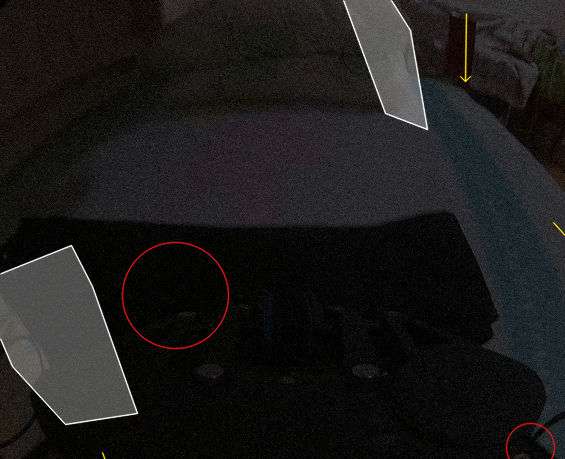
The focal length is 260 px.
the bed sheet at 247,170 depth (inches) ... 13
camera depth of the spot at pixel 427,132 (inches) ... 16
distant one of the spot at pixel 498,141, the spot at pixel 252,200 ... spot at pixel 498,141
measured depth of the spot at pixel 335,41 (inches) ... 16
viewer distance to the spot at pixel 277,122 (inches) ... 18
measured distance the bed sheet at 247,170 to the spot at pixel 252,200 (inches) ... 3
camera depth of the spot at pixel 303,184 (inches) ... 12
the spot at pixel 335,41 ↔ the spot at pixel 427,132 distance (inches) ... 10
